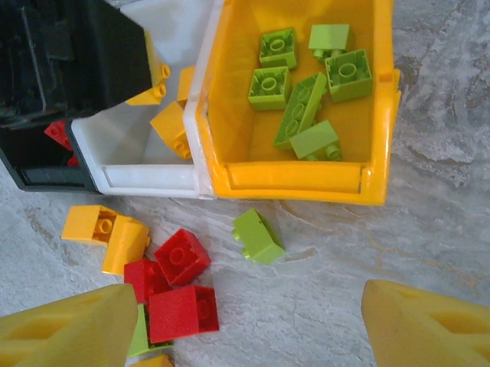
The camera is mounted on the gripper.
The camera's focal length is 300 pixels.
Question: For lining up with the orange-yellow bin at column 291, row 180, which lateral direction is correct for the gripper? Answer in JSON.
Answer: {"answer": "right"}

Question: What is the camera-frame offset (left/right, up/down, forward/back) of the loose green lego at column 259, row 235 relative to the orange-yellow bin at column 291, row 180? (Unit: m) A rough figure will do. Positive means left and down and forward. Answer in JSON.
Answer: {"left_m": 0.02, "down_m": 0.04, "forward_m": 0.00}

